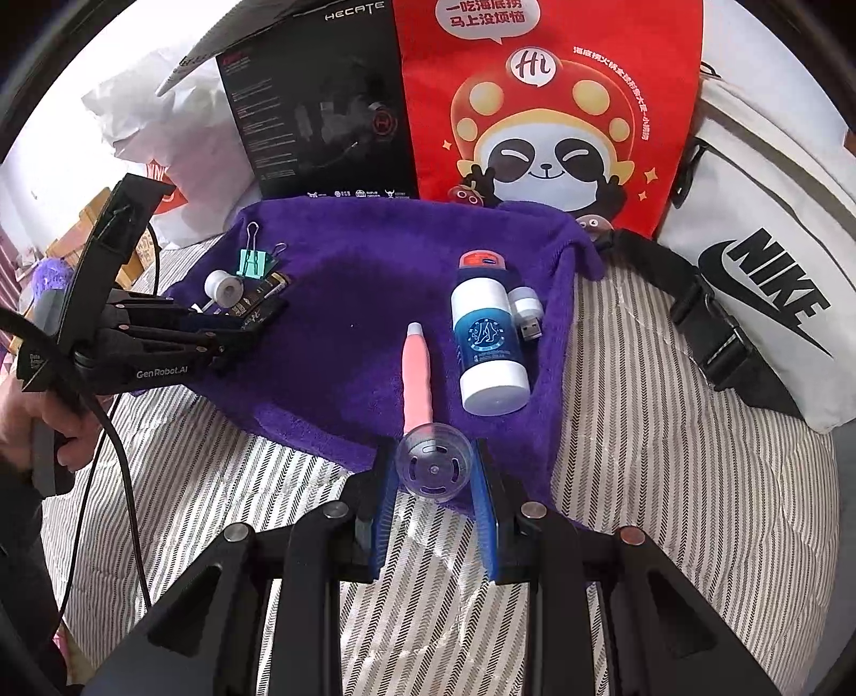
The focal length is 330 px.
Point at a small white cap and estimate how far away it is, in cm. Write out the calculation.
Pixel: (495, 387)
Edges: (461, 392), (528, 383)
Apparent size = sqrt((528 - 461)^2 + (392 - 383)^2) = 68 px
True size: about 3.4 cm
Depth = focal length * true size / apparent size = 330 * 3.4 / 68 = 16.5 cm
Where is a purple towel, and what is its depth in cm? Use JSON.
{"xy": [373, 266], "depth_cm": 26.1}
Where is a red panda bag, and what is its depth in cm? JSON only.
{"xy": [563, 105], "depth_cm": 17.3}
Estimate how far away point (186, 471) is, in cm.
17.8
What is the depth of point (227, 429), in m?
0.194
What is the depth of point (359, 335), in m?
0.222
